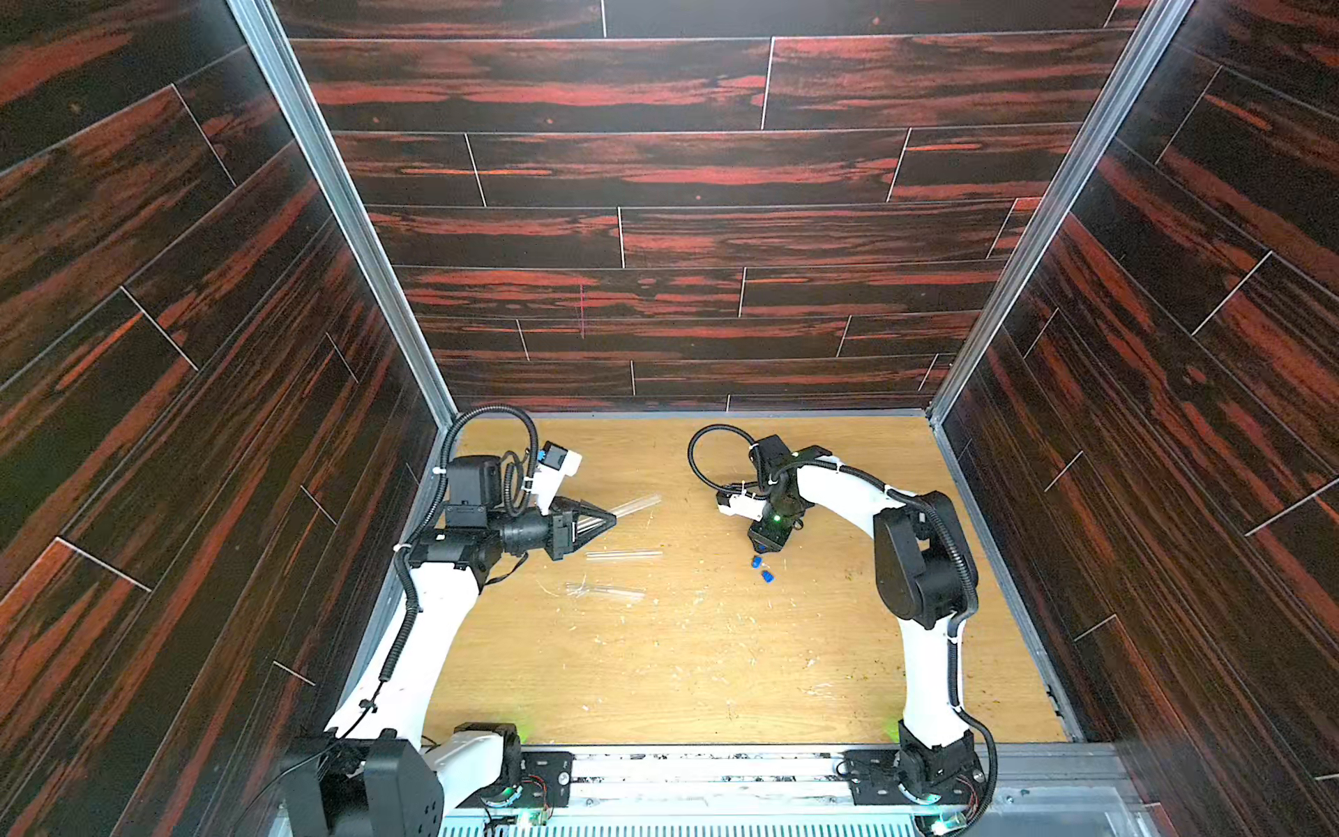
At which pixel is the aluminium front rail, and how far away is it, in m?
(646, 791), 0.751 m
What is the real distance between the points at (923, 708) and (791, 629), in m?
0.278
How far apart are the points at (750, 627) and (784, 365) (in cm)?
56.4
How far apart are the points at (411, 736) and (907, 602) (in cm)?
50.3
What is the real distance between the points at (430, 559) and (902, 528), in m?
0.509
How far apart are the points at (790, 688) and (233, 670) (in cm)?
78.1
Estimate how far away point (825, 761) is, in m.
0.777
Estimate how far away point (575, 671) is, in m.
0.854
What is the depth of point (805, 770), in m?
0.775
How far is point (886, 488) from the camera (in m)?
0.606
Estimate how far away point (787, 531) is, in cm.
89.5
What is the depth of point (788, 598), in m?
0.930
